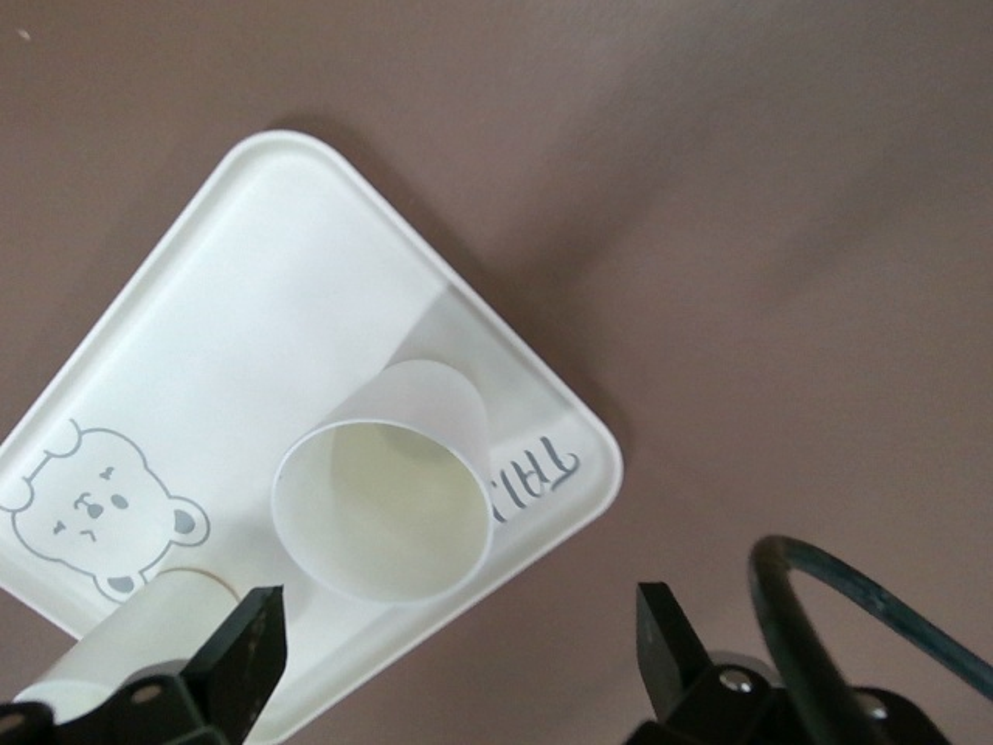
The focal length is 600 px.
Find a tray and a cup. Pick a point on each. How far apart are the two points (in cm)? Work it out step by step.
Tray: at (287, 286), depth ≈ 26.4 cm
Cup: at (152, 632), depth ≈ 27.7 cm
Offset in the image plane ≈ 17.3 cm
Depth offset = 27.7 - 26.4 = 1.3 cm
Distance = √(offset in the image plane² + depth offset²) = √(17.3² + 1.3²) = 17.3 cm
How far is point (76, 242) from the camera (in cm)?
26.8
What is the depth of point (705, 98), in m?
0.23
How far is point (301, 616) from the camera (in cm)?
33.8
